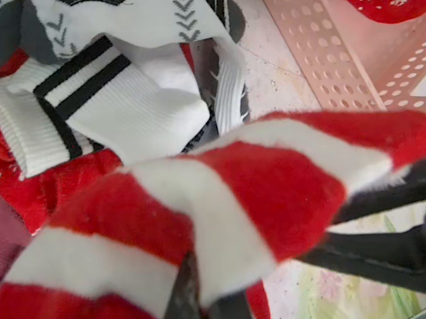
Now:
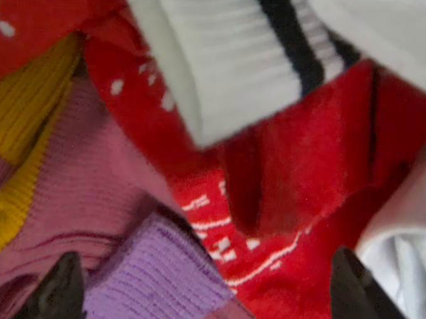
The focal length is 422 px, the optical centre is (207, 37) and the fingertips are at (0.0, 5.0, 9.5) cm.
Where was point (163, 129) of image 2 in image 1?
[19, 189]
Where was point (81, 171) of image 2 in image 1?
out of view
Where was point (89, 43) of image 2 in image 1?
out of view
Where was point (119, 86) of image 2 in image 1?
out of view
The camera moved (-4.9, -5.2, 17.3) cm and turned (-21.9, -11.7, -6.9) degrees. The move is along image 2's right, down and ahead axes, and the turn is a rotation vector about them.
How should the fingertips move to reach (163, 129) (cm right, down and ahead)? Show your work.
In image 1: (19, 189)
Lens distortion: small, but non-square pixels can throw off triangulation
Depth ~ 11.1 cm
Right of the camera = (x - centre x) * depth / focal length = (163 - 207) * 11.1 / 422 = -1.2 cm
Down from the camera = (y - centre y) * depth / focal length = (129 - 37) * 11.1 / 422 = 2.4 cm
Offset = (right, down, depth) - fingertips = (-1.2, 2.4, 11.1) - (0.0, 5.0, 9.5) = (-1.2, -2.6, 1.6) cm
If I closed now, would that point be between the fingertips? no
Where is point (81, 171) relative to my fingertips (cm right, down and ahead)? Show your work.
In image 1: out of view, so can't triangulate
Depth ~ 12.5 cm
Right of the camera ~ -3.7 cm
Down from the camera ~ 3.7 cm
Offset = (right, down, depth) - fingertips = (-3.7, 3.7, 12.5) - (0.0, 5.0, 9.5) = (-3.7, -1.3, 3.0) cm
If I closed now, would that point be between the fingertips? no
